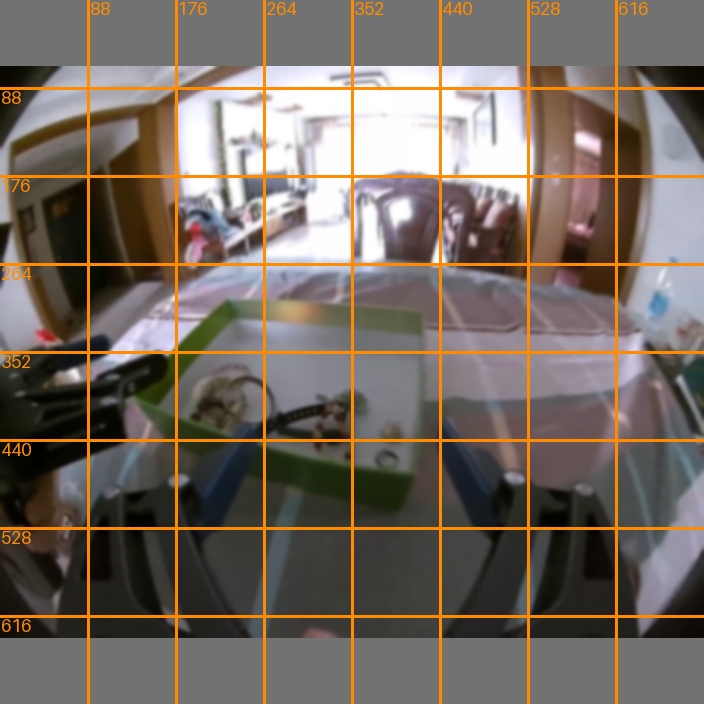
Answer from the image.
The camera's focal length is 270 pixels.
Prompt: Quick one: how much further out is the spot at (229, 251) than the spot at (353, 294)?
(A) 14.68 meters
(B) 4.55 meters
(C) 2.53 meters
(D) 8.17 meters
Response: (C) 2.53 meters

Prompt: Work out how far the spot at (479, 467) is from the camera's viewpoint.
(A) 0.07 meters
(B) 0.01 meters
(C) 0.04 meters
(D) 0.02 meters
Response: (A) 0.07 meters

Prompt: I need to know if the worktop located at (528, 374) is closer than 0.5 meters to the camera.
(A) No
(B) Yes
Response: (B) Yes

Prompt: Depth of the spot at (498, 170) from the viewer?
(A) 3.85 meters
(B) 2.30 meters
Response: (B) 2.30 meters

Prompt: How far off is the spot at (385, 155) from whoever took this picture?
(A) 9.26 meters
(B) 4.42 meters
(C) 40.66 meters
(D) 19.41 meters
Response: (B) 4.42 meters

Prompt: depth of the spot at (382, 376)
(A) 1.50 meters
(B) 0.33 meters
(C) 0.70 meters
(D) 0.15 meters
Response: (B) 0.33 meters

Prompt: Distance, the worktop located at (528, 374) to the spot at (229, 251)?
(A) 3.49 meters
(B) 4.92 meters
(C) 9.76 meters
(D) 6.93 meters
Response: (A) 3.49 meters

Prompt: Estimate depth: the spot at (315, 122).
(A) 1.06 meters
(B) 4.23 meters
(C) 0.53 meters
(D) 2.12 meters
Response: (B) 4.23 meters

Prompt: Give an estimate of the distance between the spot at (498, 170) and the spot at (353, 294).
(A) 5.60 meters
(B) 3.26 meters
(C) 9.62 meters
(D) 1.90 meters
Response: (B) 3.26 meters

